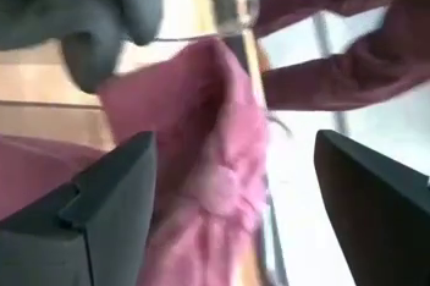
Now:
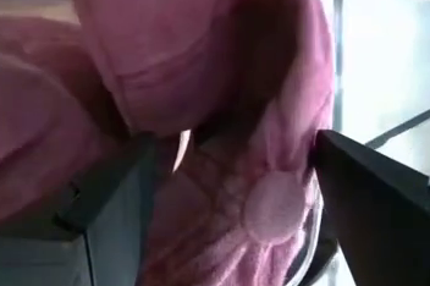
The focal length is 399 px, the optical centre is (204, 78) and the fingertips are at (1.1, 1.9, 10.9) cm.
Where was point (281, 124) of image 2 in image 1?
[219, 139]
